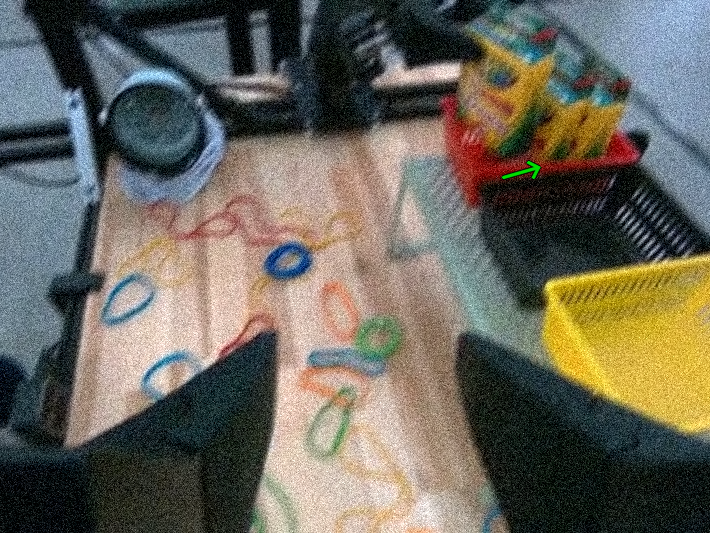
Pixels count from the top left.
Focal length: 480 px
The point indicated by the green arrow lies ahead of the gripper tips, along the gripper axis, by 12 in.
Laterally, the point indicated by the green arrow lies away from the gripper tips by 7 in to the right.
